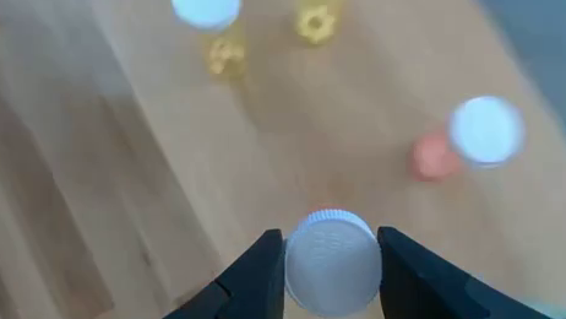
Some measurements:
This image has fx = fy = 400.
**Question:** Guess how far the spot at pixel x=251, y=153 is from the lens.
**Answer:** approximately 21.2cm

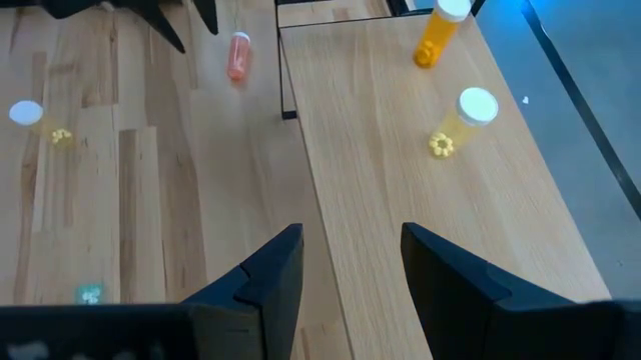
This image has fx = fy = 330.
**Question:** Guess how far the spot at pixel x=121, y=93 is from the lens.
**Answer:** approximately 42.0cm

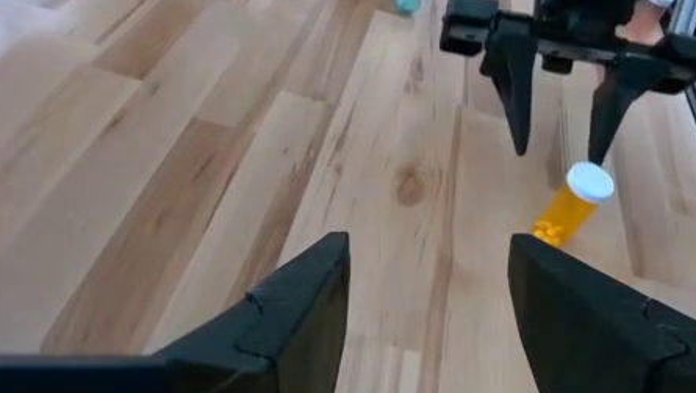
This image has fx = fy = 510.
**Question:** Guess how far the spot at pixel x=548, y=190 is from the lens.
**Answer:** approximately 35.2cm

